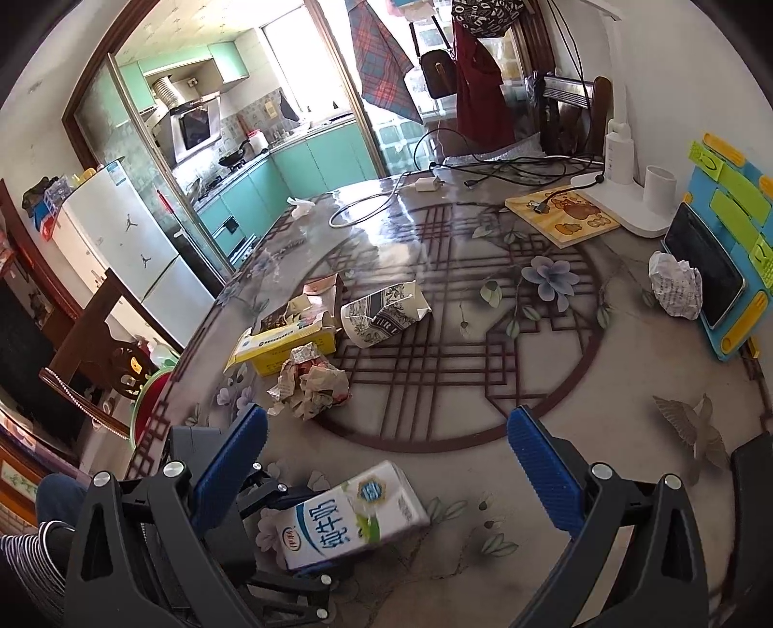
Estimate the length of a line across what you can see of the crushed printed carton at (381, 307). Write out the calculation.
Real size ≈ 5.2 cm
Edges: (374, 291), (394, 335)
Apparent size = sqrt((394 - 374)^2 + (335 - 291)^2) = 48 px
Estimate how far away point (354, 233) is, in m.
0.53
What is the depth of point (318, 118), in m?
2.49
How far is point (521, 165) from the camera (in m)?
0.54
